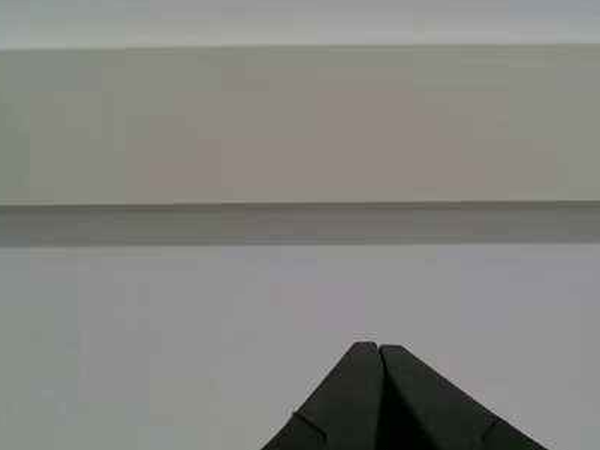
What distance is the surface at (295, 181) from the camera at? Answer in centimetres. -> 40.5cm
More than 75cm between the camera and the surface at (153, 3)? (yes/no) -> no
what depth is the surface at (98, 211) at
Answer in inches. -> 18.5in
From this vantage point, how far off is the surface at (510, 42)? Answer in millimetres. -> 372mm
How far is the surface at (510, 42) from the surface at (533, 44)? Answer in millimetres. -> 14mm
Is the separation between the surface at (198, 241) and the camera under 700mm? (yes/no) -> yes
